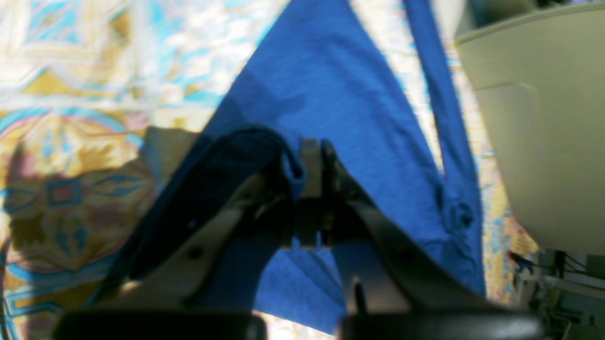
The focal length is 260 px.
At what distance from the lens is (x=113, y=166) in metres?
0.14

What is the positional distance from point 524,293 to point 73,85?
1166mm

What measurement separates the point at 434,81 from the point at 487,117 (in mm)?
239

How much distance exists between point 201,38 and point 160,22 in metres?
0.03

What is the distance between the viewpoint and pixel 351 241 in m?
0.08

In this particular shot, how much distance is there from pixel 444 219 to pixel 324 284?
270 mm

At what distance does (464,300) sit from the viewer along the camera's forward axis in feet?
0.17

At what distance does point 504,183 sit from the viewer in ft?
2.19

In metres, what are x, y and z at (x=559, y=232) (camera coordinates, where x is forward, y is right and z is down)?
(0.714, 0.713, 0.170)

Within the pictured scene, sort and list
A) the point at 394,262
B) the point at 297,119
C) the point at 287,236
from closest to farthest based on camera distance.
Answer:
the point at 394,262 → the point at 287,236 → the point at 297,119

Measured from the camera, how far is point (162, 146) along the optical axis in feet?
0.52

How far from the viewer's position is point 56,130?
0.13 m

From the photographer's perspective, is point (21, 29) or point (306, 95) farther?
point (306, 95)

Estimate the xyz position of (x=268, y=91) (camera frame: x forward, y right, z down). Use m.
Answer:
(0.212, -0.032, -0.067)

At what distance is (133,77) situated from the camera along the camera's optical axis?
0.15 m

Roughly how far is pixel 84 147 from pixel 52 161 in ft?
0.05

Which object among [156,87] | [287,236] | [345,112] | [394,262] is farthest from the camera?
[345,112]

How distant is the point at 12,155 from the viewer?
118mm

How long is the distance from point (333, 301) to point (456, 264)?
32.6cm

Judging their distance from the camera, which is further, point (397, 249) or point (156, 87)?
point (156, 87)

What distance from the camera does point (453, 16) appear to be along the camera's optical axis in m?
0.47

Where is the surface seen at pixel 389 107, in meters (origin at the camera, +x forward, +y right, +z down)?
(0.317, 0.101, -0.080)

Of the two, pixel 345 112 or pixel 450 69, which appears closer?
pixel 345 112
